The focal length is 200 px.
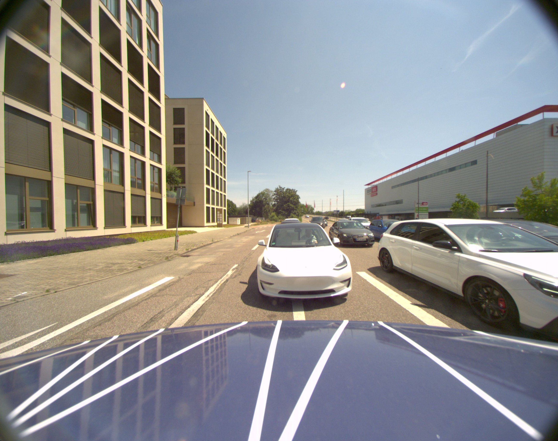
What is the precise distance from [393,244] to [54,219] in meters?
18.1

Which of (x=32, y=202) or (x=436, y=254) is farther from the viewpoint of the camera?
(x=32, y=202)

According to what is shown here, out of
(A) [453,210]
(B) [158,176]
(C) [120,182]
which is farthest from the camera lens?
(A) [453,210]

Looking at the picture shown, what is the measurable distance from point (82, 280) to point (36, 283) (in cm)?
98

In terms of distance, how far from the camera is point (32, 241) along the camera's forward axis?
10.9 metres

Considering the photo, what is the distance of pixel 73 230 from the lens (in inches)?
511

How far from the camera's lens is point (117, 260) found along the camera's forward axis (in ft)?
28.9

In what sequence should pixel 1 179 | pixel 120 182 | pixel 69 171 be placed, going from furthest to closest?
pixel 120 182, pixel 69 171, pixel 1 179

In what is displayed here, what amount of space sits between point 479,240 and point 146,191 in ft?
79.4

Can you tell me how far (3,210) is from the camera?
9.77 metres

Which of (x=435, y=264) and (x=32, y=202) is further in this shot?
(x=32, y=202)

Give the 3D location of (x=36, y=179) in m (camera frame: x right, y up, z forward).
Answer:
(-13.88, 2.47, 11.19)

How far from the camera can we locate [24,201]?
12145 millimetres

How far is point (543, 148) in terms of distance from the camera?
1982 inches

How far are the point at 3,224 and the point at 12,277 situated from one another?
7033mm

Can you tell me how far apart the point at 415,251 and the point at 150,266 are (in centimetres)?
917

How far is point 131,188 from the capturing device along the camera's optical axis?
722 inches

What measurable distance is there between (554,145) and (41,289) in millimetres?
91398

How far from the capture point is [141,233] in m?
17.9

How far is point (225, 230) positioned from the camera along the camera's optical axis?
89.7 feet

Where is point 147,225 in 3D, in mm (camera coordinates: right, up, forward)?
(-13659, -282, 20232)

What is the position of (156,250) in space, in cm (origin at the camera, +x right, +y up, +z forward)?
(-712, -159, 1132)
